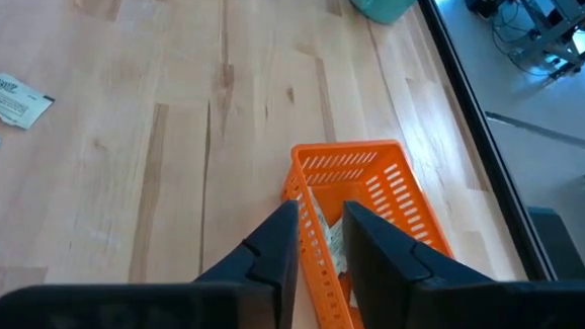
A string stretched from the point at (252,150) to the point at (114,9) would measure 18.4 centimeters.
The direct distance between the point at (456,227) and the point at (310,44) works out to 26.9 centimeters.
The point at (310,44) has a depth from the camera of 40.0 centimeters.
